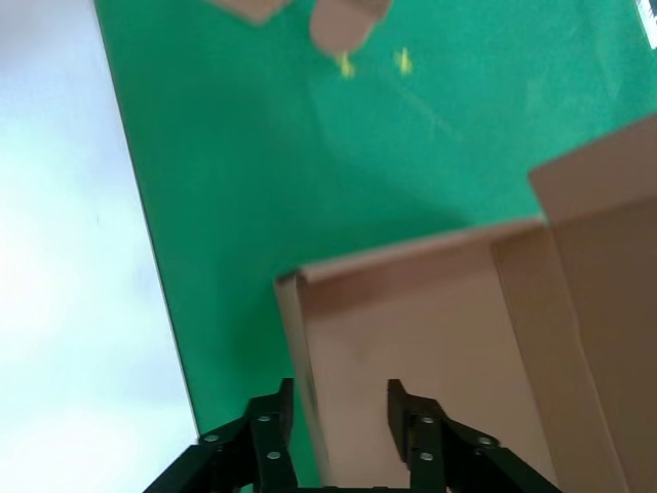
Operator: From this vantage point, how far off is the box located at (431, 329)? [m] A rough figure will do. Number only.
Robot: 0.27
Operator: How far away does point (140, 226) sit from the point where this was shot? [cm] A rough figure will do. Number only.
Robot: 22
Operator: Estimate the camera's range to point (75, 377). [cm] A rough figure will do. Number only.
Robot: 20
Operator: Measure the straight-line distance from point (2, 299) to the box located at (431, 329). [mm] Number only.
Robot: 239
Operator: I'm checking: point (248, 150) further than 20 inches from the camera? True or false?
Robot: false
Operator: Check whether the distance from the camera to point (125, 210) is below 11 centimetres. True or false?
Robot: false
